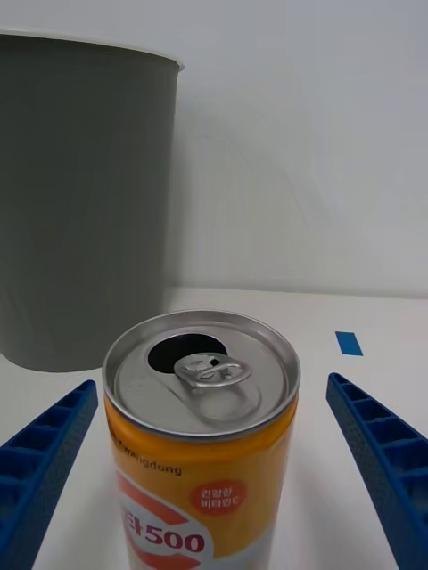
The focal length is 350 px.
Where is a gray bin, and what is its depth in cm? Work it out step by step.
Pixel: (80, 206)
Opposite edges: (65, 371), (91, 44)
Size in pixels = √((91 − 65)² + (371 − 44)²) = 328 px
Physical size ≈ 22.9 cm
Distance from the camera = focal length × physical size / size in pixels = 350 × 22.9 / 328 = 24.4 cm
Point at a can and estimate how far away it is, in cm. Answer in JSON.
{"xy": [201, 446], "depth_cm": 7.2}
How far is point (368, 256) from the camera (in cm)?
40.9
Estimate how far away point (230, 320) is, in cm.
11.3
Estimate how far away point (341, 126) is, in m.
0.352
